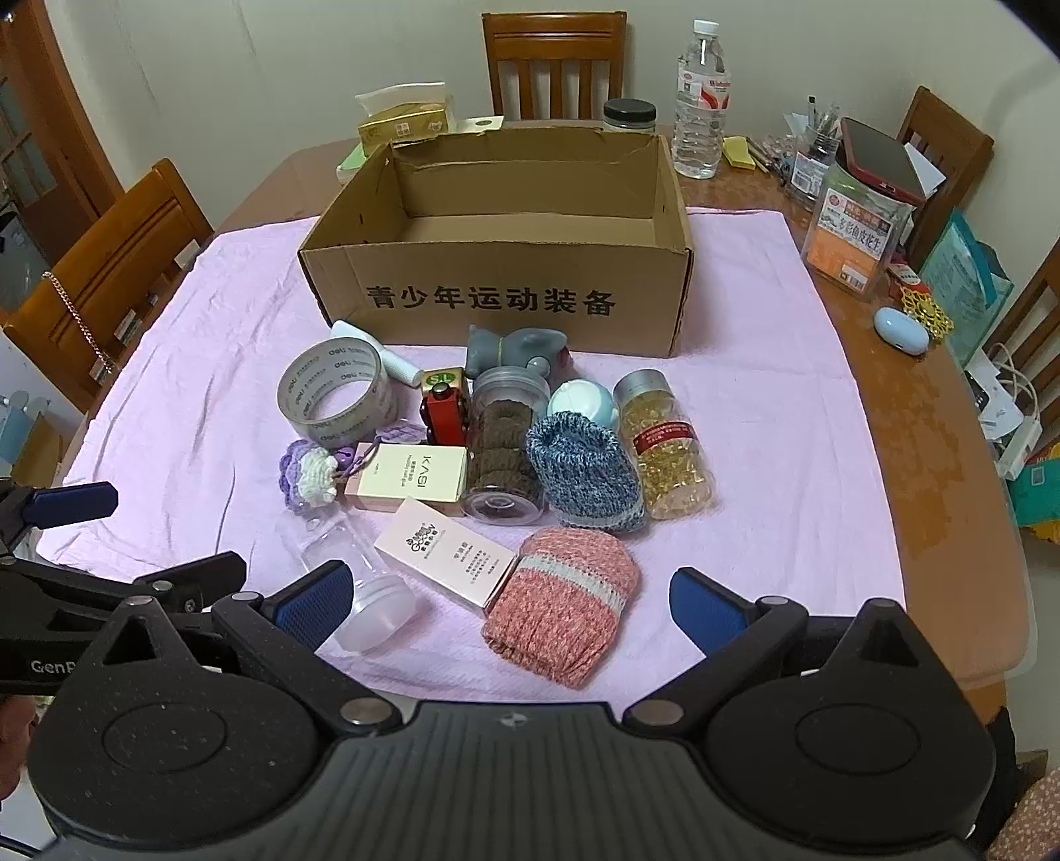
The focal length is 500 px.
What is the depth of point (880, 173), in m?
0.28
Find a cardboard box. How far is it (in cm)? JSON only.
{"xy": [428, 545], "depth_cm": 28.4}
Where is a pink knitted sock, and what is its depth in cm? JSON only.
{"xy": [554, 620], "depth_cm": 25.0}
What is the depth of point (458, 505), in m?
0.31
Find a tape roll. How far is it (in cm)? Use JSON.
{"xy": [336, 363], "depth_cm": 37.9}
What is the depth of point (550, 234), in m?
0.48
